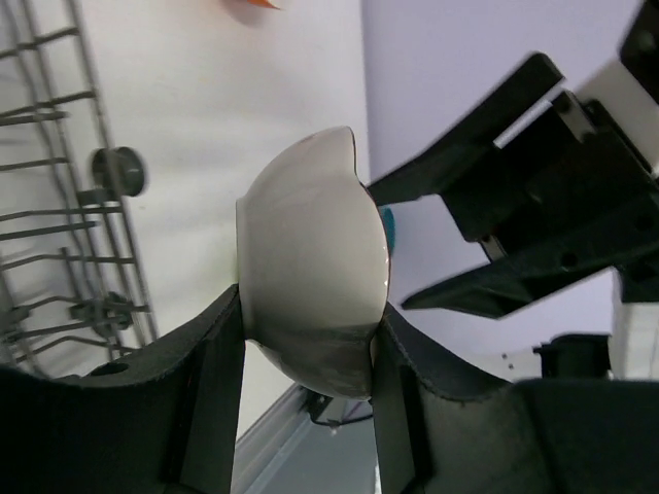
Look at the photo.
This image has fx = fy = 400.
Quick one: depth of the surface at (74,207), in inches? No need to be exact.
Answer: 9 inches or so.
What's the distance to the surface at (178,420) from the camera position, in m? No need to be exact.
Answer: About 0.07 metres from the camera.
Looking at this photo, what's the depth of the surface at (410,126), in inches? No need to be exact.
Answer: It's roughly 34 inches from the lens.
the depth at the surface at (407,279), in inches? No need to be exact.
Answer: That's 37 inches.
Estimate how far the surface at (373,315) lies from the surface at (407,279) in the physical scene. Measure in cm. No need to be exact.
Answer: Looks like 83 centimetres.
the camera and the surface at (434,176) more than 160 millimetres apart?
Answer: yes
